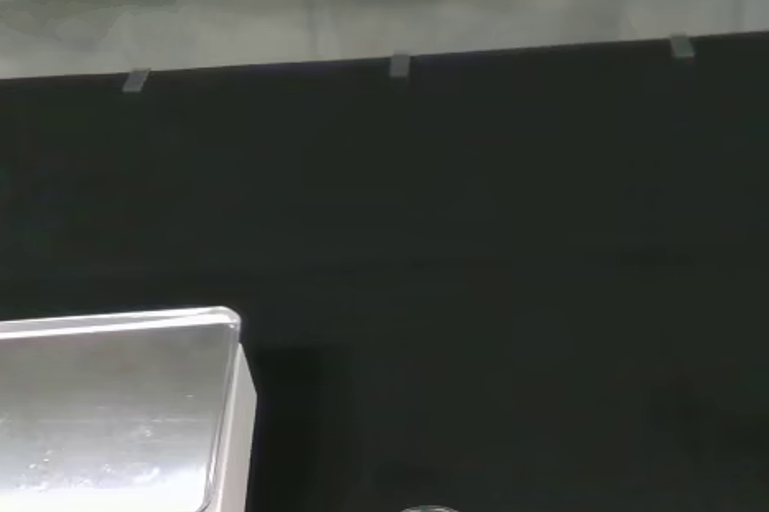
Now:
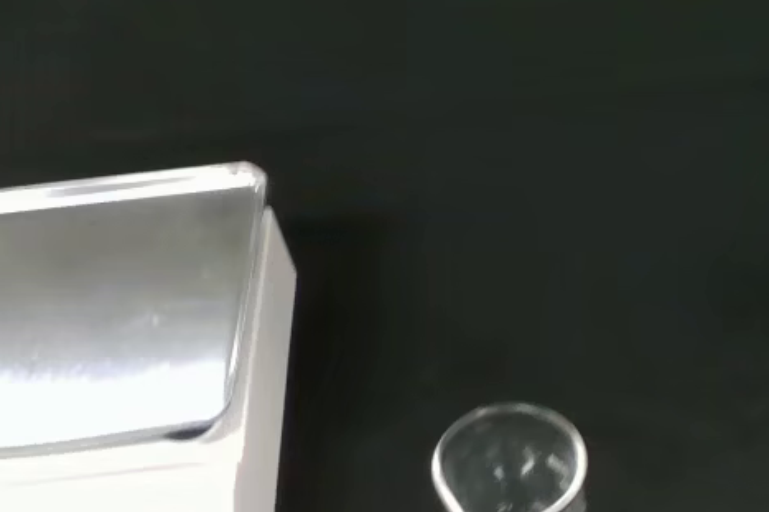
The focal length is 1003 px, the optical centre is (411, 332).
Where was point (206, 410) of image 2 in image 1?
[188, 506]
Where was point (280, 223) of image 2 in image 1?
[244, 350]
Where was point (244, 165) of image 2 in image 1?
[222, 308]
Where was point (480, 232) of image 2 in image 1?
[410, 365]
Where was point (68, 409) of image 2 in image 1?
[75, 503]
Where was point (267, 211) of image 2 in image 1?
[239, 344]
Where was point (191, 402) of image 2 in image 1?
[176, 498]
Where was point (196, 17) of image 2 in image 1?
[173, 168]
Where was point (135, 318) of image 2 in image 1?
[130, 430]
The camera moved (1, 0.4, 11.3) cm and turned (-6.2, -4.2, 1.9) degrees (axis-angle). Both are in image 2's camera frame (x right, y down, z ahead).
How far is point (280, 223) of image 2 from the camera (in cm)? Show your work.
Same point in image 1: (244, 350)
Lens distortion: small
With the camera's turn undone = (244, 350) rotated by (6.2, 4.2, -1.9) degrees = (317, 246)
Shift in x = 317 - 280 = 37 px
Pixels from centre = 317 - 411 = -94 px
Depth = (focal length * move right - pixels from centre * move ahead) / shift = (1003 * 1 - (-94) * 11.3) / 37 = (1003 - (-1062.2)) / 37 = 2065.2 / 37 = 55.8 cm
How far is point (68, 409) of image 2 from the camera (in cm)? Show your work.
Same point in image 1: (75, 503)
Lens distortion: small
With the camera's turn undone = (75, 503) rotated by (6.2, 4.2, -1.9) degrees = (163, 400)
Shift in x = 163 - 68 = 95 px
Pixels from centre = 163 - 411 = -248 px
Depth = (focal length * move right - pixels from centre * move ahead) / shift = (1003 * 1 - (-248) * 11.3) / 95 = (1003 - (-2802.4)) / 95 = 3805.4 / 95 = 40.1 cm
